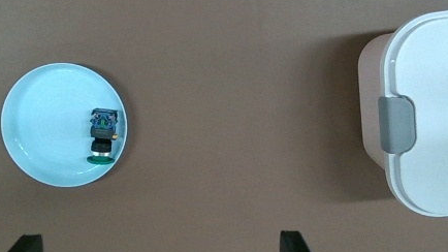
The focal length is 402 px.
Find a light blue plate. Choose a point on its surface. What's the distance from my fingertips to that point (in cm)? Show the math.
Where the fingertips would meet: pixel (163, 239), depth: about 16.4 cm
Light blue plate: pixel (47, 129), depth: about 59.9 cm
Ahead = object depth - fingertip depth = 59.9 - 16.4 = 43.5 cm
Right of the fingertips: about -20.3 cm
Down from the fingertips: about 0.0 cm
Straight-line distance = sqrt(ahead^2 + right^2 + down^2) = sqrt(43.5^2 + (-20.3)^2 + 0.0^2) = 48.0 cm
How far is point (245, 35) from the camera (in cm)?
58.6
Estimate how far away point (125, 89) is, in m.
0.59
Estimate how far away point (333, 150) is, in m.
0.60
